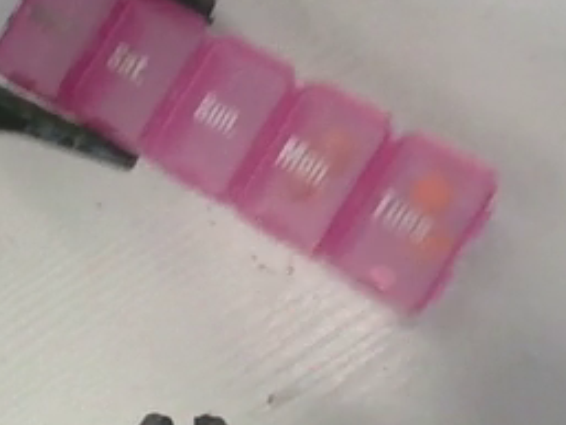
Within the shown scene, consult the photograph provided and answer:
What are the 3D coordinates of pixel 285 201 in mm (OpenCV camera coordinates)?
(0, -2, 218)

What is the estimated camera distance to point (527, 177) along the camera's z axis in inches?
11.06

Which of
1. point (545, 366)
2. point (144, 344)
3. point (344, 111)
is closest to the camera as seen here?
point (344, 111)

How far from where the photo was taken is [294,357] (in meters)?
0.282

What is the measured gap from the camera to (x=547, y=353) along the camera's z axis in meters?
0.269

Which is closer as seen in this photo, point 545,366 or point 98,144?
point 98,144

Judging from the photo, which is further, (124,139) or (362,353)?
(362,353)

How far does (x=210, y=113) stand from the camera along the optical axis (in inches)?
8.94

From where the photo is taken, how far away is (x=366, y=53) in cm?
29.7

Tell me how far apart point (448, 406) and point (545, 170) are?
79 mm

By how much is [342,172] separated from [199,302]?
9.4 centimetres

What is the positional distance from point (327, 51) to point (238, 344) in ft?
0.336

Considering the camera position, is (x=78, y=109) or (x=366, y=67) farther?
(x=366, y=67)

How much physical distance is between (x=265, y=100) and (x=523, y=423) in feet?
0.422

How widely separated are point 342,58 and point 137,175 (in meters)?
0.080

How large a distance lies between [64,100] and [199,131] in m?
0.040

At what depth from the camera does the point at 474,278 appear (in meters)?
0.277

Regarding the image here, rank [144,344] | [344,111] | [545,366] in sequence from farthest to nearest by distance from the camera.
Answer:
[144,344], [545,366], [344,111]

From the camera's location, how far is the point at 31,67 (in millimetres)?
240

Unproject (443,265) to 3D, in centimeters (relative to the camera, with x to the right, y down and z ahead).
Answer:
(3.7, 1.3, 20.6)

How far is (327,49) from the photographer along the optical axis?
300mm

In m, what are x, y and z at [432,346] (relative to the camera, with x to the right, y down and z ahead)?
(0.047, 0.043, 0.275)

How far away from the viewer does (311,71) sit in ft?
0.983
